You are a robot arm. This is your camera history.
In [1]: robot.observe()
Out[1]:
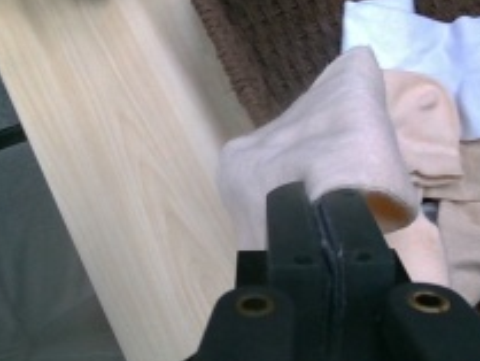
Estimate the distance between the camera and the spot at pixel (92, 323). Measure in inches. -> 18.9 inches
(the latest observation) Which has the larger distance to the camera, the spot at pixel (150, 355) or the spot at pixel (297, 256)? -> the spot at pixel (150, 355)
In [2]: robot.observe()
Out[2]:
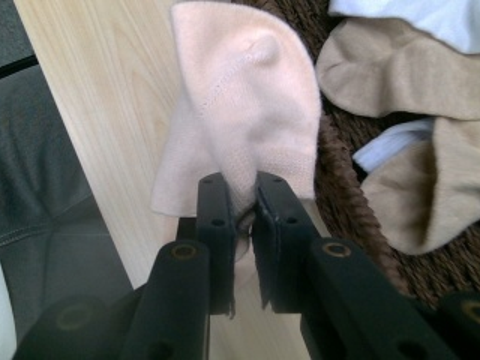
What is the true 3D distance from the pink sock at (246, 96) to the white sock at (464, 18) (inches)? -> 6.3 inches
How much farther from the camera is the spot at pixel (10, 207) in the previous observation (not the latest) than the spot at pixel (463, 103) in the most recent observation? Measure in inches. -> 10.1 inches
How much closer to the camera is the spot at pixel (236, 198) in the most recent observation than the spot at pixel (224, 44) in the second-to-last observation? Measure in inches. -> 5.4 inches
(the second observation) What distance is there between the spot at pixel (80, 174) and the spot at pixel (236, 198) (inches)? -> 12.0 inches
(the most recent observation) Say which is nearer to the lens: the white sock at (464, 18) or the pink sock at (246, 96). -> the pink sock
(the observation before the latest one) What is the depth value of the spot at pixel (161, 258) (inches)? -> 13.9 inches
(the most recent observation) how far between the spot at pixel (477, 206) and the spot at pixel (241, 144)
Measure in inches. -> 5.8 inches
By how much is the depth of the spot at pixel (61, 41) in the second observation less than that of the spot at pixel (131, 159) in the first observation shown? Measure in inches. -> 4.7 inches
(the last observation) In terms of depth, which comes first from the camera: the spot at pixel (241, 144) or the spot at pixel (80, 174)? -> the spot at pixel (241, 144)
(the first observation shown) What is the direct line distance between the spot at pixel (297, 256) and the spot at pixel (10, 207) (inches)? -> 17.1 inches
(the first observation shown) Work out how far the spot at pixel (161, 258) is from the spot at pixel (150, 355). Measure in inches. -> 2.6 inches
